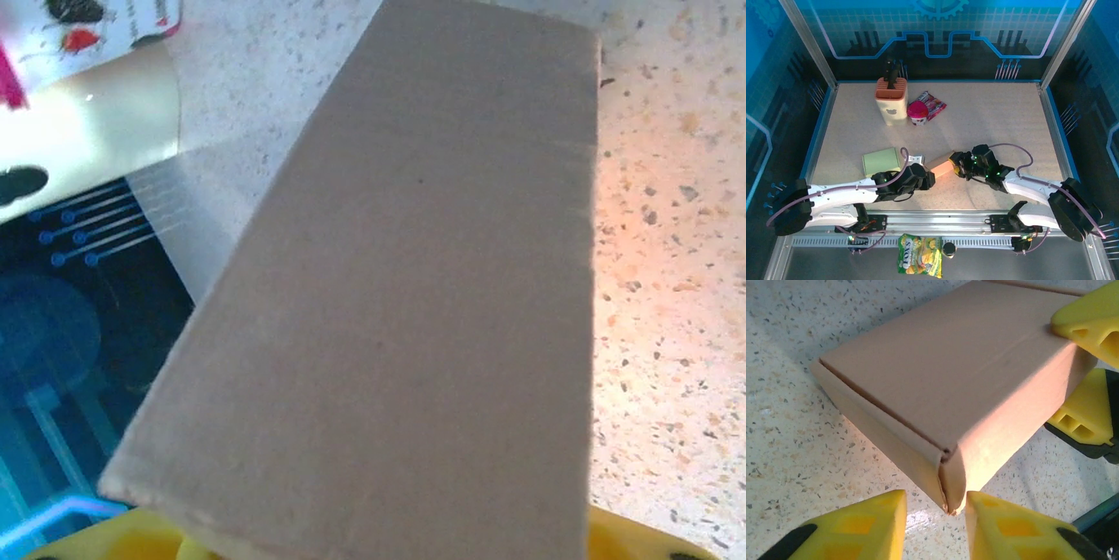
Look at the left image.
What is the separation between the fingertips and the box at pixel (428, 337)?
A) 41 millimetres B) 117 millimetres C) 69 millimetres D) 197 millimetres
A)
